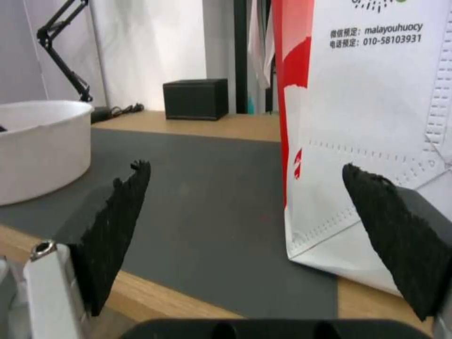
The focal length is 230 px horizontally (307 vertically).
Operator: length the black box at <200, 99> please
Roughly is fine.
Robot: 23 cm
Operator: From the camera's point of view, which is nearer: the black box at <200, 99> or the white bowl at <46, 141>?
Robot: the white bowl
